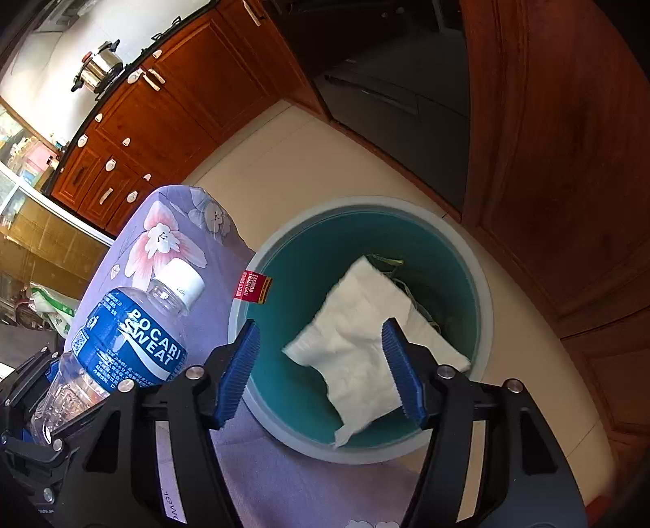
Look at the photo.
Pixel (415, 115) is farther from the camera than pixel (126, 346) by 0.302 m.
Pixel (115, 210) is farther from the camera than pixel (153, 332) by 0.921 m.
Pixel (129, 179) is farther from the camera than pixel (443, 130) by 0.618 m.
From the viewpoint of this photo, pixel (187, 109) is 0.909 m away.
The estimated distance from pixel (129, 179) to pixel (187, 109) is 0.477 m.
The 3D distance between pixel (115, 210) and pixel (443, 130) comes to 1.508 m.
